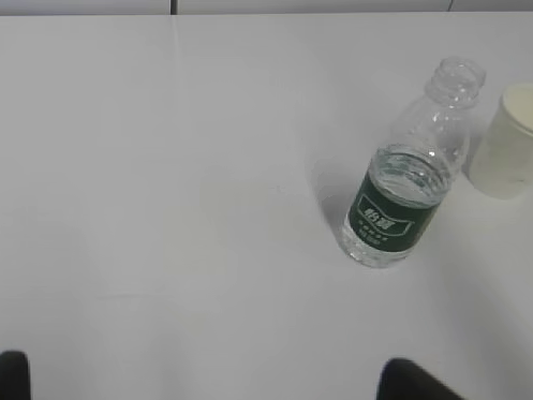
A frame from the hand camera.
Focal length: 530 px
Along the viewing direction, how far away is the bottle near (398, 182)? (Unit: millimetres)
around 373mm
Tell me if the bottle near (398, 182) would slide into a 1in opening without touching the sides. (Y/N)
N
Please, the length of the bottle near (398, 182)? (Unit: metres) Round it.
around 0.16m
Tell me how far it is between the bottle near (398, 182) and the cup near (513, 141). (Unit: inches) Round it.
around 6in
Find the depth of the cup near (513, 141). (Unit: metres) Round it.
around 0.46m
